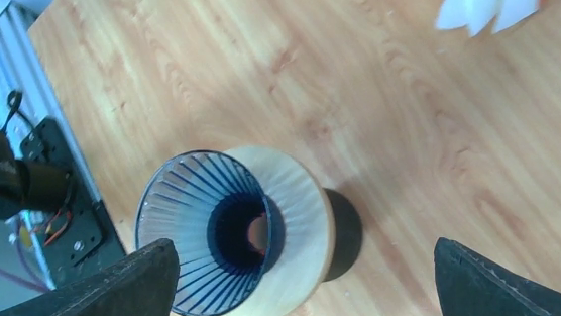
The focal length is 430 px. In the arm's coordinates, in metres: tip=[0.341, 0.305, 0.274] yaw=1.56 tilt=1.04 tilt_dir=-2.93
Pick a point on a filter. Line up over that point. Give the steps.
Filter: at (205, 209)
Spot straight below the gripper: (405, 249)
Offset right in the image ≈ -0.110 m
Offset up in the image ≈ 0.027 m
Image right, in the arm's axes = (cos(yaw), sin(yaw)) = (cos(1.56), sin(1.56)) = (0.011, 1.000)
Image up, in the arm's axes = (-sin(yaw), cos(yaw)) = (-1.000, 0.011)
Move = offset right × image right + offset up × image up = -0.110 × (0.011, 1.000) + 0.027 × (-1.000, 0.011) = (-0.028, -0.110) m
Goal = tip + move = (0.341, 0.305) + (-0.028, -0.110) = (0.313, 0.195) m
Distance to move = √((-0.028)² + (-0.110)²) = 0.114 m
Already lined up (within 0.02 m)? 0.114 ≥ 0.02, so no
